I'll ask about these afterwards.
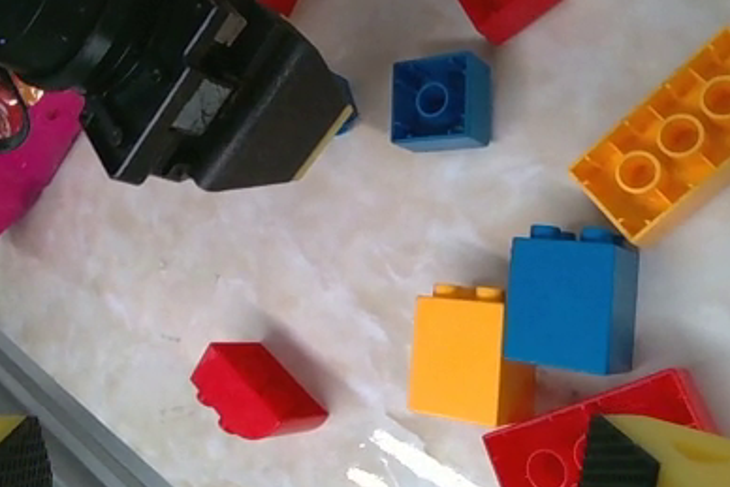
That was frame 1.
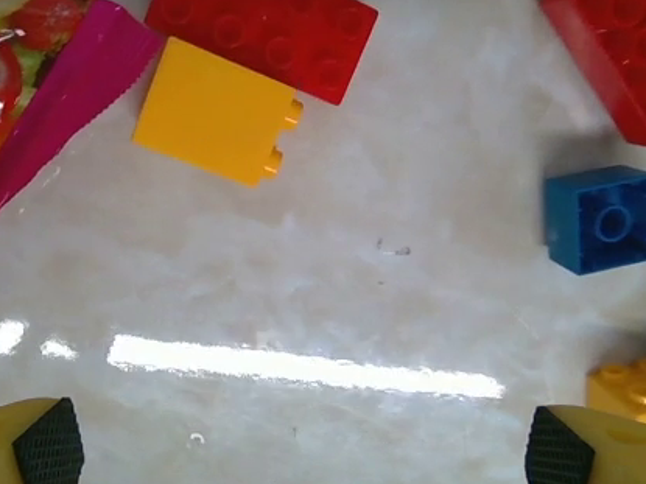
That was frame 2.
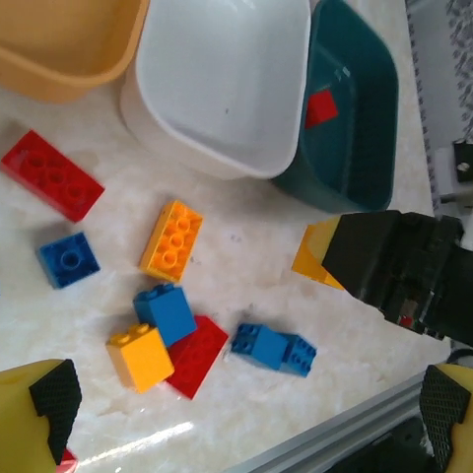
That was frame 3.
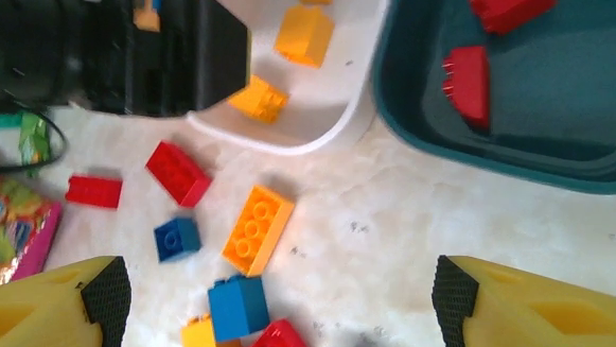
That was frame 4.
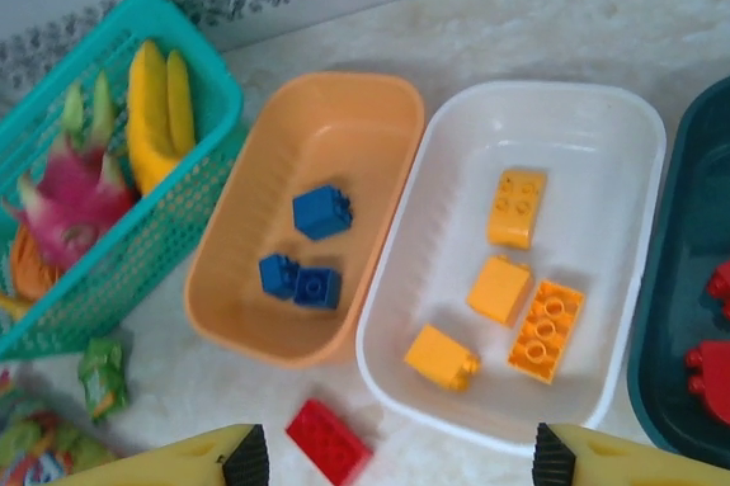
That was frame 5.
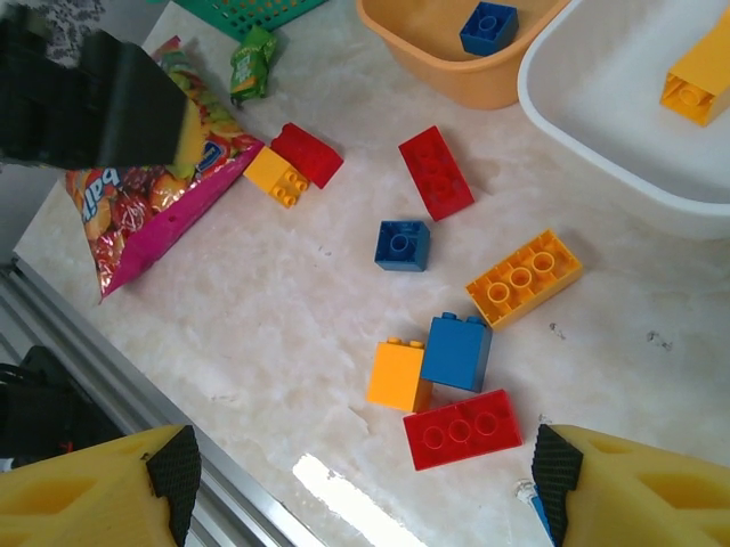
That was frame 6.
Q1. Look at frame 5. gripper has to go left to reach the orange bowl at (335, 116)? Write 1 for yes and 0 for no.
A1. 1

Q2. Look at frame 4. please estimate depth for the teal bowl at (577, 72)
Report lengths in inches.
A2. 10.2 inches or so.

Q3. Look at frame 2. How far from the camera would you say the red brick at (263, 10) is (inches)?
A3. Around 7.1 inches.

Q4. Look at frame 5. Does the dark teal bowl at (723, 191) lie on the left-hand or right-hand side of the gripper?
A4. Pretty sure it's right.

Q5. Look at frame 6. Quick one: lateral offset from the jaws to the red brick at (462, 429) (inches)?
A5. 2.2 inches right to line up with the red brick at (462, 429).

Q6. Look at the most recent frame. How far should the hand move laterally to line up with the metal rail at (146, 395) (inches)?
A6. About 7.9 inches left, I think.

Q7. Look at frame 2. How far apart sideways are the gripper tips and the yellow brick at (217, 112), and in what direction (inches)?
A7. That's 1.0 inches left.

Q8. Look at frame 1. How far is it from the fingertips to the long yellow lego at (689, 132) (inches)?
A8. Looks like 7.0 inches.

